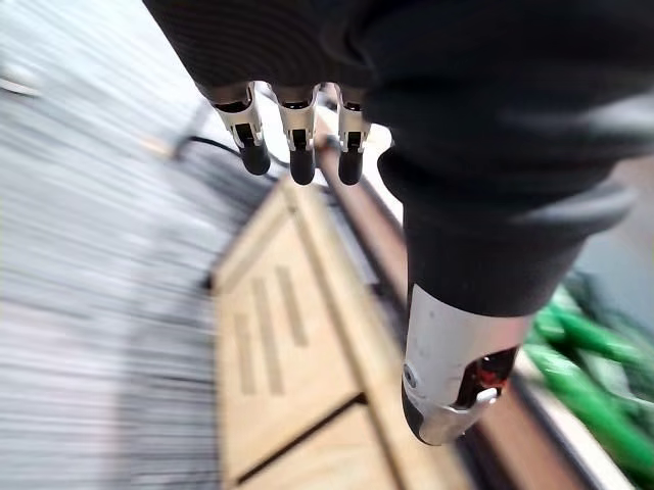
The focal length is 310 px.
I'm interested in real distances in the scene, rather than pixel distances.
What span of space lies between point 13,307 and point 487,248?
0.794 metres

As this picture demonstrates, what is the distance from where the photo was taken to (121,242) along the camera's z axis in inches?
31.10

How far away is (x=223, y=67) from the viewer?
0.286 ft

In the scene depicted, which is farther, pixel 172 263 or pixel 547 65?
pixel 172 263

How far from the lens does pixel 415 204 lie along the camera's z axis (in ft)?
0.227

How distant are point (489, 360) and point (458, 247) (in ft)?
0.149

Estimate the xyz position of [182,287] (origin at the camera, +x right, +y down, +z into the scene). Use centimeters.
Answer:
(-41.2, 8.8, 82.3)

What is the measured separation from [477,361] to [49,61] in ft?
4.942

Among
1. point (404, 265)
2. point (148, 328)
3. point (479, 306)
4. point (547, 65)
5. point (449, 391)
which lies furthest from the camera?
point (148, 328)

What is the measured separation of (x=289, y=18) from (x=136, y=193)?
1039 mm

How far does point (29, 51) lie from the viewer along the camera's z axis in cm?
96.1

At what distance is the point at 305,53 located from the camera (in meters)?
0.079

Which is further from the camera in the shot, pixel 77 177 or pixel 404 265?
pixel 77 177

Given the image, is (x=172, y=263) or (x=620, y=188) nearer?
(x=620, y=188)

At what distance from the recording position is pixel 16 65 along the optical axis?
0.889m

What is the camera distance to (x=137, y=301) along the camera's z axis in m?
0.716

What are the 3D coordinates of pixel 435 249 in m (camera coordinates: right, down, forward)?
(0.024, -0.001, 0.074)

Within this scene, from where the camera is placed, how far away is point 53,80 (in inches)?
37.99

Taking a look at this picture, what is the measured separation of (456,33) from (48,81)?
1.383 metres

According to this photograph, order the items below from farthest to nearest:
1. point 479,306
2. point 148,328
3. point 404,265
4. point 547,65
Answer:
point 148,328
point 404,265
point 479,306
point 547,65

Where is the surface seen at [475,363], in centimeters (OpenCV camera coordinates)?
(4.3, 3.3, 9.4)

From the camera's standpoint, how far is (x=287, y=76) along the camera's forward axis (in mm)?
90

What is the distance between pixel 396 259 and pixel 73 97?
4.025ft
